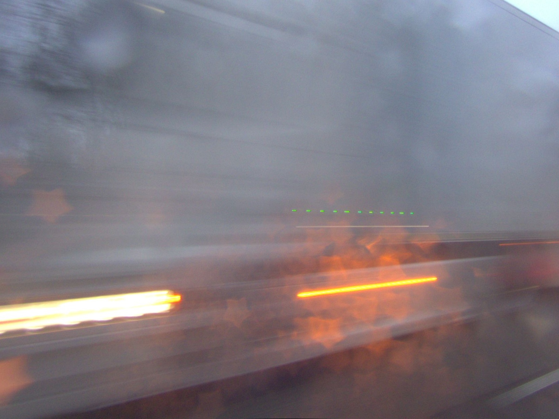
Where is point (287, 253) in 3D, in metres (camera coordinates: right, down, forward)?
(0.06, 0.36, 2.92)

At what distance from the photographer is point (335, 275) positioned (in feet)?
10.0

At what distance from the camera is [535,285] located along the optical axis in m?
5.09

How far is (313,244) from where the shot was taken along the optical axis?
3.07 metres

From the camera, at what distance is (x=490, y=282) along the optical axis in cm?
428

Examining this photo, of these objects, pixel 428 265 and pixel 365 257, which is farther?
pixel 428 265

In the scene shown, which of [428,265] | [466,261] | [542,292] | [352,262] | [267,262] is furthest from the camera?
[542,292]

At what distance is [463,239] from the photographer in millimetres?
3956

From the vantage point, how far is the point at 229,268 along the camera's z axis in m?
2.67

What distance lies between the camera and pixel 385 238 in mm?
3426

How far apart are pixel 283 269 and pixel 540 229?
13.8 ft

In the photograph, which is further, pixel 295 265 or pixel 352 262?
pixel 352 262

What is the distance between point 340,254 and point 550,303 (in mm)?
4339

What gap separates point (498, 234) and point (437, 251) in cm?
89

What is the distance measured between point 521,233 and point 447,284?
162cm

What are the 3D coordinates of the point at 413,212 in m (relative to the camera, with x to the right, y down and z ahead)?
(1.42, 0.03, 3.60)

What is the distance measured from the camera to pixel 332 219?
3126mm

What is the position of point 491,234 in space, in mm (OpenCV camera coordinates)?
(2650, 305, 4218)

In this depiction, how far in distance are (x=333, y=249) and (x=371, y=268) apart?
0.51 m

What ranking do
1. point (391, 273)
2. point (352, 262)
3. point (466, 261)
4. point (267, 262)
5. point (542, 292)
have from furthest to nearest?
point (542, 292)
point (466, 261)
point (391, 273)
point (352, 262)
point (267, 262)

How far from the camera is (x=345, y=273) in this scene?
3.15 metres

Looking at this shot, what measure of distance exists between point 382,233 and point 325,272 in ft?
2.63

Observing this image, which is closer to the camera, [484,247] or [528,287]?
[484,247]
